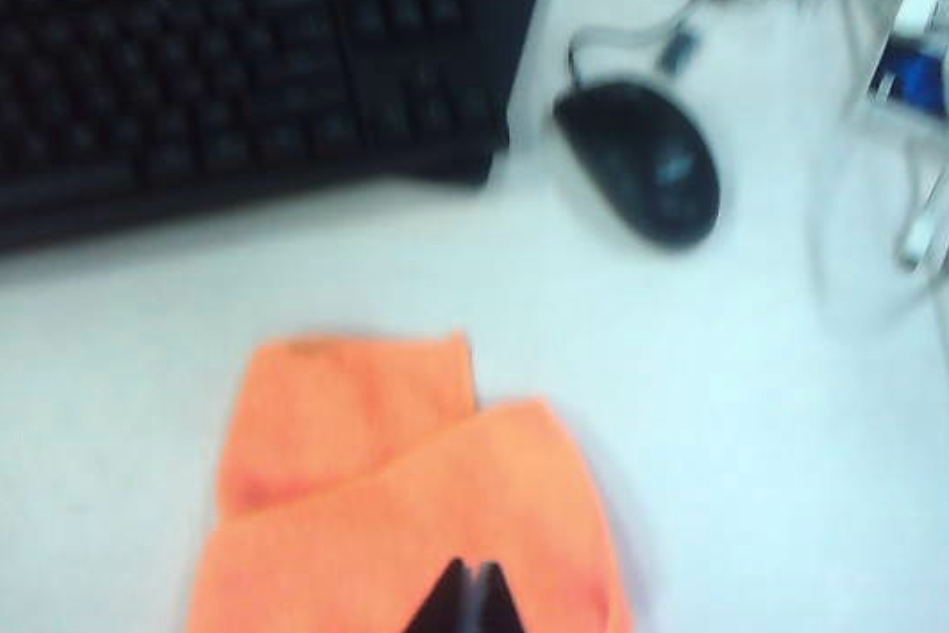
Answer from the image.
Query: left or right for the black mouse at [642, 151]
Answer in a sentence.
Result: The side of the gripper that the black mouse at [642, 151] is on is the right.
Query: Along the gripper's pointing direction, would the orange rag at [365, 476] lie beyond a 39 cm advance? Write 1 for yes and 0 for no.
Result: 0
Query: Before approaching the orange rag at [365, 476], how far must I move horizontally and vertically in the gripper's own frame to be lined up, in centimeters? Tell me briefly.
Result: You'd move 6.7 cm left and 15.6 cm down.
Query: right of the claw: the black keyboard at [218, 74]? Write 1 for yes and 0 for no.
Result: 0
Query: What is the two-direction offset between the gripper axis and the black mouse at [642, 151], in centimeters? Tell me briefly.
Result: Go 5.0 cm right and 7.2 cm down.
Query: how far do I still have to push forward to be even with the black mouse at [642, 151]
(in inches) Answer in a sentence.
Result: The remaining forward travel before the fingers are even with the black mouse at [642, 151] is 12.1 in.
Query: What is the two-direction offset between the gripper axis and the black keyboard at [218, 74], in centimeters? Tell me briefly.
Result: Move 15.0 cm left and 3.4 cm down.
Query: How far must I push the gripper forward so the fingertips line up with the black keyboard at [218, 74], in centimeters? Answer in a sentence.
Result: The black keyboard at [218, 74] lies ahead of the gripper tips, along the gripper axis, by 30.6 cm.
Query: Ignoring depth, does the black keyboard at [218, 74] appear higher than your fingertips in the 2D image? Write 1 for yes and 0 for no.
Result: 1.
